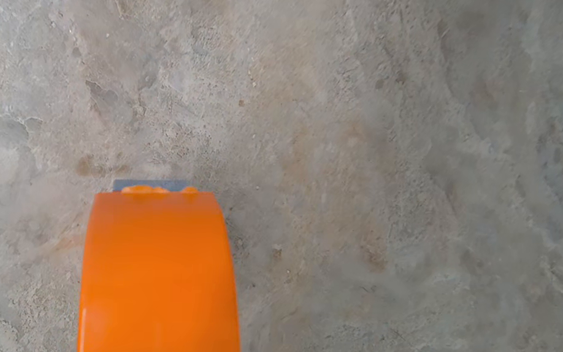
Does the camera see the point at (145, 329) from a shorter distance than the point at (364, 185)?
yep

Of the point at (41, 28) and the point at (268, 195), which has the smaller depth?
the point at (41, 28)

How far away from the viewer does the point at (476, 38) sit?
about 29.5 cm

From where the camera stands, is the point at (230, 145) or the point at (381, 275) closer?
the point at (230, 145)

